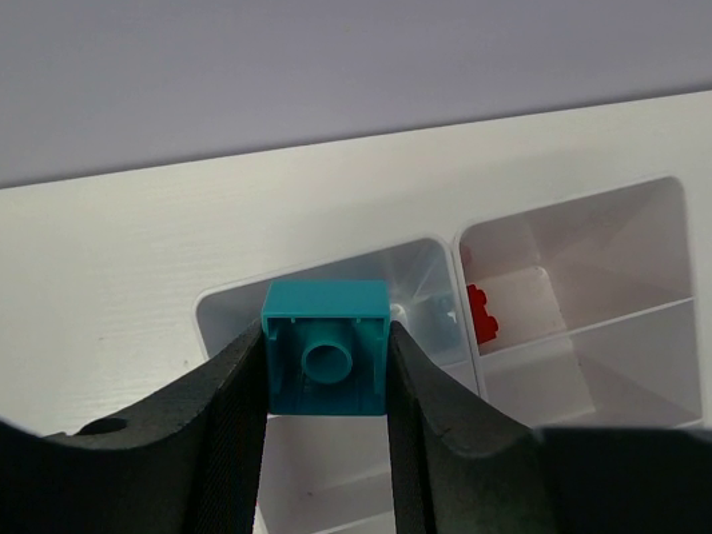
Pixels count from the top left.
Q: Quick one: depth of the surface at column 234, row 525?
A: Around 0.095 m.
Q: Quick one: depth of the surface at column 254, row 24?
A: Around 0.232 m.
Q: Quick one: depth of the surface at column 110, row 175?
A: Around 0.337 m.
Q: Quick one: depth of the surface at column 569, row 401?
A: Around 0.307 m.
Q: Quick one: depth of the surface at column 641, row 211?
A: Around 0.224 m.
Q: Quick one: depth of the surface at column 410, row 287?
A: Around 0.248 m.
